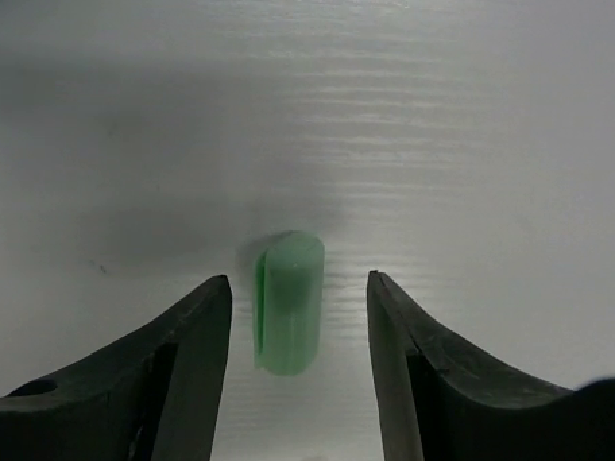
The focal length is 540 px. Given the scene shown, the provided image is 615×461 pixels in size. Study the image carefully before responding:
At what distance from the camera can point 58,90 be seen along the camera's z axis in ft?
0.49

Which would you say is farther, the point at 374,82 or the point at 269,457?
the point at 269,457

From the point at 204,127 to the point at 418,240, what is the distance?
0.262 feet

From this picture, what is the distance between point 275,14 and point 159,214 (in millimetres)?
69

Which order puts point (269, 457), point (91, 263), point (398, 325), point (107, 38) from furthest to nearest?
1. point (269, 457)
2. point (91, 263)
3. point (107, 38)
4. point (398, 325)

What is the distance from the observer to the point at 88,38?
0.476ft

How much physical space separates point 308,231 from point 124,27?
0.08 metres

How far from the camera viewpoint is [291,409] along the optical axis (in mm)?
196

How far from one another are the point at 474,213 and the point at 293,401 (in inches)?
3.65

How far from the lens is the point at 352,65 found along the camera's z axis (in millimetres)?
158

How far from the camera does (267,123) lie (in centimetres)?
16.0

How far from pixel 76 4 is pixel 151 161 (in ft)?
0.15

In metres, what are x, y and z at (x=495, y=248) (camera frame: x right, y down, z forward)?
(0.066, 0.006, 0.187)

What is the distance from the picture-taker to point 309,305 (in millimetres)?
168

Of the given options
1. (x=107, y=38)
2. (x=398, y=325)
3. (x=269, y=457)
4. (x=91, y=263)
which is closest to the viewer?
(x=398, y=325)

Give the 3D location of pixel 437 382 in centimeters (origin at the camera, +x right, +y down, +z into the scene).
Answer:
(1.9, 2.2, 7.6)

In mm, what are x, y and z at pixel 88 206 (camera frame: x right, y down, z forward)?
(-66, -7, 160)

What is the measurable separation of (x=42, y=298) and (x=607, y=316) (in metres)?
0.20

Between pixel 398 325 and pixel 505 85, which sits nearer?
pixel 398 325

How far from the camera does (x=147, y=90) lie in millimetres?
152

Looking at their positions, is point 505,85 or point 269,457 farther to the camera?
point 269,457

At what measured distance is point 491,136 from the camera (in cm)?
17.3

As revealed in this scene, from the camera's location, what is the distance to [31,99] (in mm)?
148
